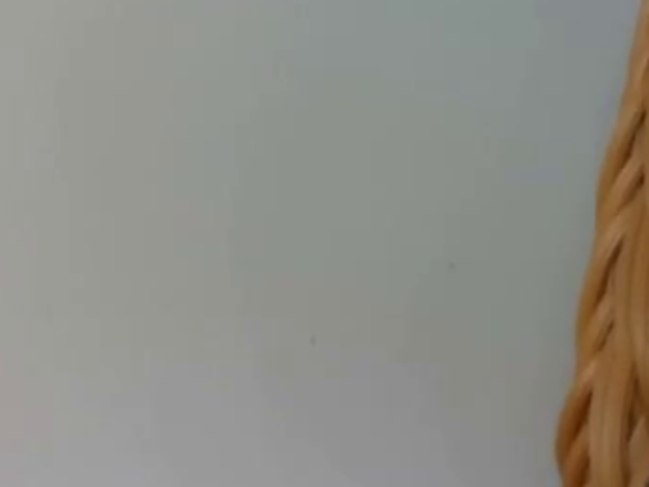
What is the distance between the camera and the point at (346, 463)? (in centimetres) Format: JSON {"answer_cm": 26.4}
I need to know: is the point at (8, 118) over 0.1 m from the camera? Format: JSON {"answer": true}
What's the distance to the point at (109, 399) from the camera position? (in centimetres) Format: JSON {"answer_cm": 24.0}
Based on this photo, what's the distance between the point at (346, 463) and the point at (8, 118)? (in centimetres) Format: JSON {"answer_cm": 10.6}
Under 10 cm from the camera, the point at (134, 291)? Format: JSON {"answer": false}
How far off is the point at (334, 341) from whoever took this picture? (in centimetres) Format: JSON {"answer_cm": 26.6}
